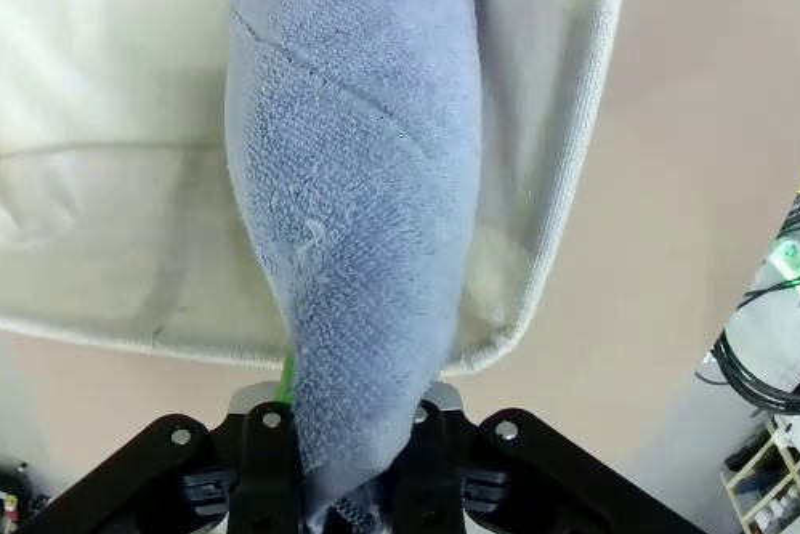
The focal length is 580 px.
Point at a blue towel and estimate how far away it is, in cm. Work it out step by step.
Location: (355, 93)
Edges: (230, 159), (480, 159)
Size in the image = 480 - 230 = 250 px
Physical size ≈ 6.1 cm
Depth = focal length · physical size / size in the image = 580 · 6.1 / 250 = 14.2 cm
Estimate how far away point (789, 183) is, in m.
0.337
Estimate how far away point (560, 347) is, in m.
0.412
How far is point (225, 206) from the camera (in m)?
0.273
